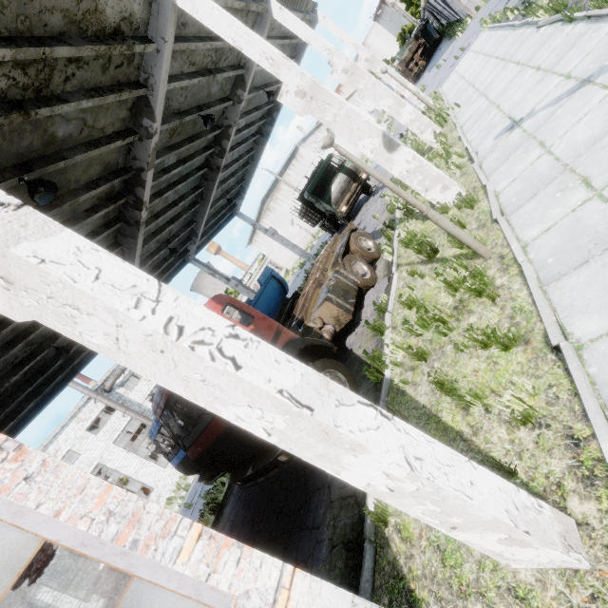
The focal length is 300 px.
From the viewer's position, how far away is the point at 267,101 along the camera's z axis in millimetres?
18141

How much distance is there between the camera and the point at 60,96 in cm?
581

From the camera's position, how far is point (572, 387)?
2.87 metres

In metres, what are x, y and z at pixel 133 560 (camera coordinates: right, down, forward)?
(-1.26, 1.89, 2.24)

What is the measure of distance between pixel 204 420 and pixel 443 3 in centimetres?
3736

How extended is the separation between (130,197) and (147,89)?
343 centimetres

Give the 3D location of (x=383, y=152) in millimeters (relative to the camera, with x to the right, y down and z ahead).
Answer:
(1854, -3542, 7105)

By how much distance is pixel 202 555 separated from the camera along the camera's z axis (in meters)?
2.35

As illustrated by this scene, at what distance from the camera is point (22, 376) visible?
33.6 feet

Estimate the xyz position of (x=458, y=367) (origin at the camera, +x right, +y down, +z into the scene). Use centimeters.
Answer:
(220, 90, 434)

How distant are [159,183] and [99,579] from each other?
34.0m

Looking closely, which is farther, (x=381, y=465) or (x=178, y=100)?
(x=178, y=100)

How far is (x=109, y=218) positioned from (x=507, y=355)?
11.8 metres

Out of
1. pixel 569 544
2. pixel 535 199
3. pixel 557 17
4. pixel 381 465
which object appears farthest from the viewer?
pixel 557 17

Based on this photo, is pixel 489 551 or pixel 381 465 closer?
pixel 381 465

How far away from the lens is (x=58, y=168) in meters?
6.57

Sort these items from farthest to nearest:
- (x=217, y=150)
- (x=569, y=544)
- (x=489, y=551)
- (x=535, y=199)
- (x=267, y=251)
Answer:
(x=267, y=251), (x=217, y=150), (x=535, y=199), (x=489, y=551), (x=569, y=544)

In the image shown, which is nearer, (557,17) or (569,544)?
(569,544)

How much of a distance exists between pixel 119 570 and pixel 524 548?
468 inches

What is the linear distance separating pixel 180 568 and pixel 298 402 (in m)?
1.69

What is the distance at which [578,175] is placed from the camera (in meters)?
4.29

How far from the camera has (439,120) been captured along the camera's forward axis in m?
12.7

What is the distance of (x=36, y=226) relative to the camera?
5.45 feet
